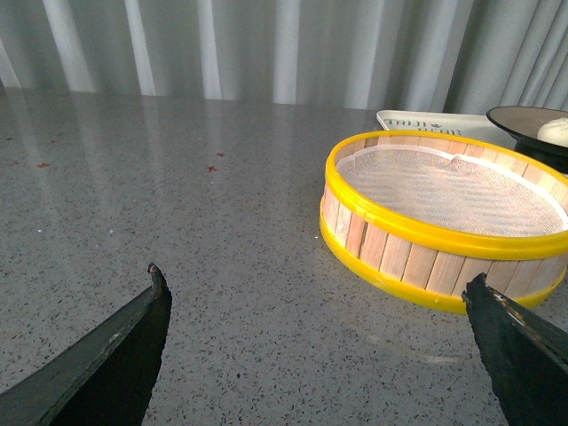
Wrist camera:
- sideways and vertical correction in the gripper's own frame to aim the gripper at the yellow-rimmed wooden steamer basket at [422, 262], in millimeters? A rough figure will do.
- Right 90 mm; down 83 mm
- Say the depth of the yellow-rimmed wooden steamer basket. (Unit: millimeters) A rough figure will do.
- 250 mm
